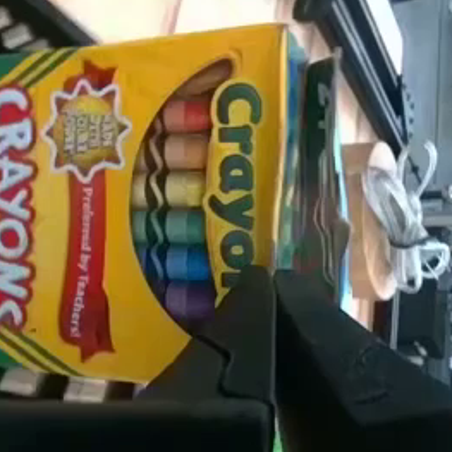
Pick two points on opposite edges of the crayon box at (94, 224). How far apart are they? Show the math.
True span ≈ 7.7 cm
Edge pixels: (88, 377), (102, 47)
Apparent span = √((102 − 88)² + (377 − 47)²) = 330 px
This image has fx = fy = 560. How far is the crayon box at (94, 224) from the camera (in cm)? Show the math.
Depth = focal length × true span / apparent span = 560 × 7.7 / 330 = 13.1 cm
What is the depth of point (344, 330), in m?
0.08
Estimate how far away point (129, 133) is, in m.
0.13
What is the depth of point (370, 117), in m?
0.56
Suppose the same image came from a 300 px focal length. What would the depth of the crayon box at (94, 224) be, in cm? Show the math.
Depth = focal length × true span / apparent span = 300 × 7.7 / 330 = 7.0 cm
